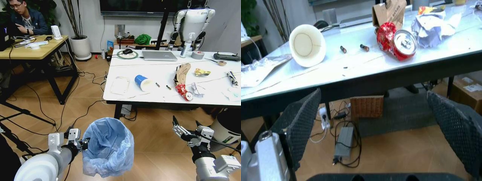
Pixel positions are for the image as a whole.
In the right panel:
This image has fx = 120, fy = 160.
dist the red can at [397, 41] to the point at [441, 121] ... 0.195 m.
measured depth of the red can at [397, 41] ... 0.268 m.
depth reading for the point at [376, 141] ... 1.108 m.
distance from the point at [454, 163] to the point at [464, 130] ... 1.085 m.
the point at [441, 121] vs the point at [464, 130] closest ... The point at [464, 130].
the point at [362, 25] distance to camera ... 0.662 m.
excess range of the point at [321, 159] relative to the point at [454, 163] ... 0.181 m.
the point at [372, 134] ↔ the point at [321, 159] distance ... 0.481 m.
